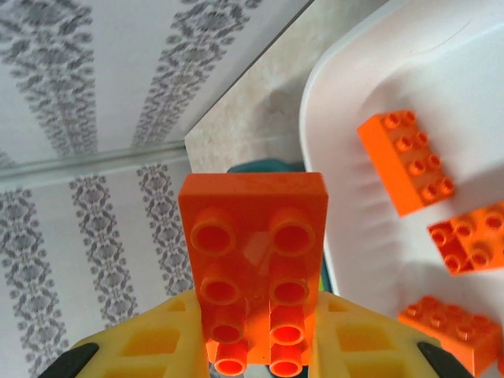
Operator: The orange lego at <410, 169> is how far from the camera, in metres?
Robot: 0.181 metres.
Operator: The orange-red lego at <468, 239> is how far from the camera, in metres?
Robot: 0.169 metres.
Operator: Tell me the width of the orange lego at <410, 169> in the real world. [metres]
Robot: 0.036 metres.
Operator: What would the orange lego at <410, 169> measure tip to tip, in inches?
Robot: 2.4 inches.
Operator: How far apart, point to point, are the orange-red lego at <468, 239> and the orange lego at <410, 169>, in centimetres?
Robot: 4.9 centimetres.
